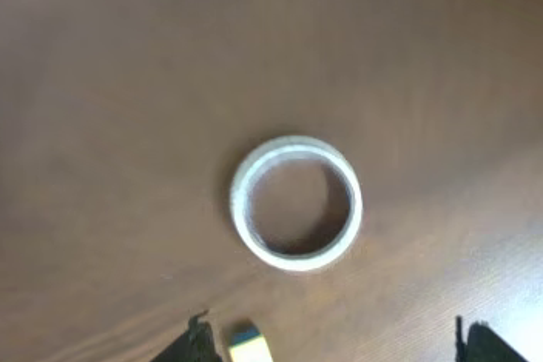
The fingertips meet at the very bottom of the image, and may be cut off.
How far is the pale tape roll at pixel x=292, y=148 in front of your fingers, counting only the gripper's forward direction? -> 27.0 centimetres
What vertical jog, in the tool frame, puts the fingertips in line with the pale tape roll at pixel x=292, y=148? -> Down 7.2 centimetres
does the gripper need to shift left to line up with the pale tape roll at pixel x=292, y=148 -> Yes
